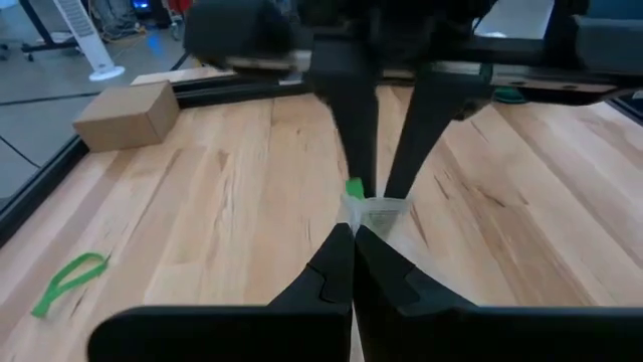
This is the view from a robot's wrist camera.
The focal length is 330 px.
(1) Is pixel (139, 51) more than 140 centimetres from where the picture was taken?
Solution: yes
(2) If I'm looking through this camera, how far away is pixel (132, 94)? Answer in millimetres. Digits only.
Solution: 486
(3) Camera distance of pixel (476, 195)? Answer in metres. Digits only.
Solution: 0.325
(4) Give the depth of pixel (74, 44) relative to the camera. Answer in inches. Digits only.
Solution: 134.2
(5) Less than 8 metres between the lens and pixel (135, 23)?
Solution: yes
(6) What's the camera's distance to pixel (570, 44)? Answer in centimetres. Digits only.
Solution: 11.0
